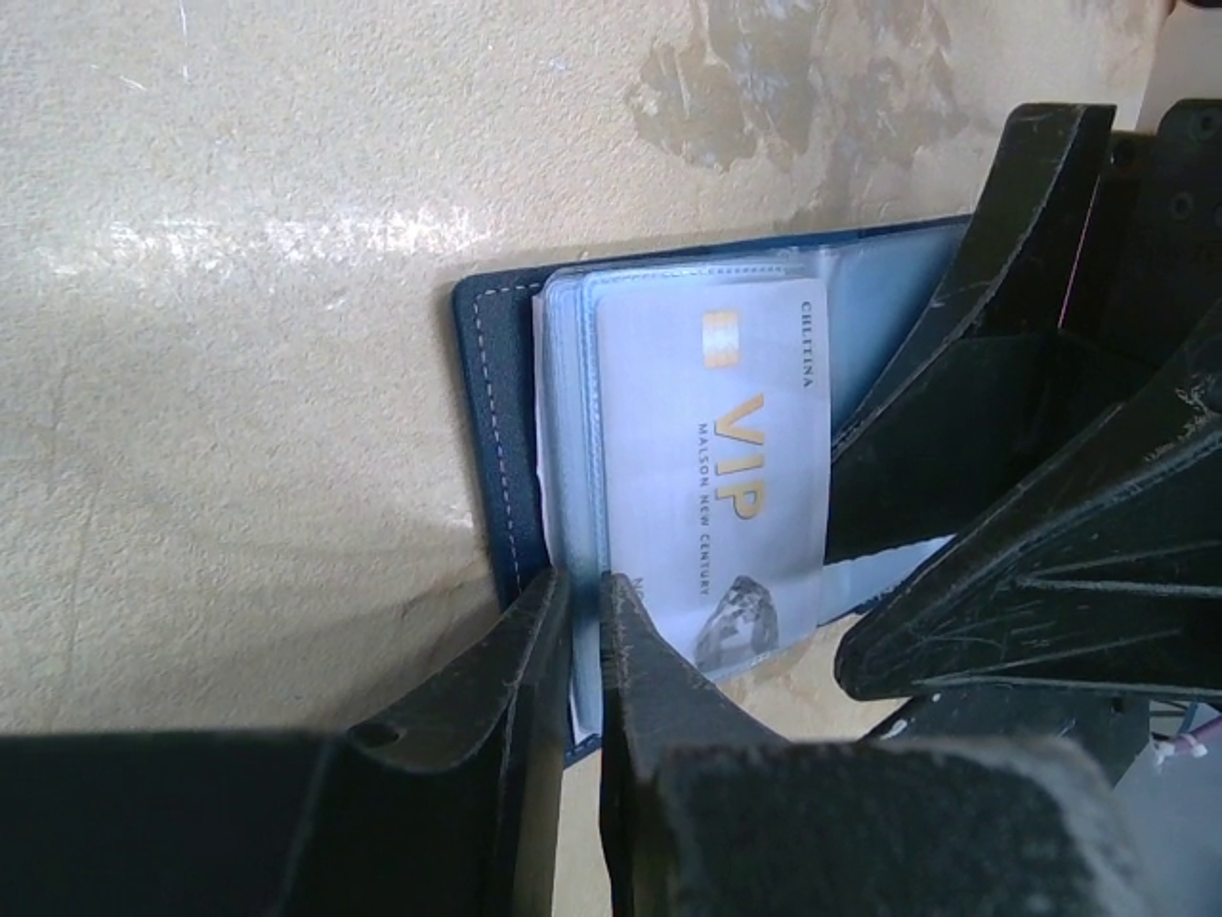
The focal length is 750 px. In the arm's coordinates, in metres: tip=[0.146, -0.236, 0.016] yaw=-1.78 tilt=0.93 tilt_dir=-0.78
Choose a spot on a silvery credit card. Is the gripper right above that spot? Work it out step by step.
Silvery credit card: at (715, 396)
Where the gripper would land: (582, 587)
Error right in the image ≈ 0.022 m
Error up in the image ≈ 0.039 m
Image right, in the arm's axes = (cos(yaw), sin(yaw)) = (cos(-1.78), sin(-1.78)) = (-0.208, -0.978)
Image up, in the arm's axes = (-sin(yaw), cos(yaw)) = (0.978, -0.208)
Move = error right × image right + error up × image up = 0.022 × (-0.208, -0.978) + 0.039 × (0.978, -0.208) = (0.034, -0.030) m
New position = tip + move = (0.146, -0.236) + (0.034, -0.030) = (0.180, -0.266) m
Distance to move = √(0.034² + (-0.030)²) = 0.045 m
Lined up (within 0.02 m)? 0.045 ≥ 0.02, so no
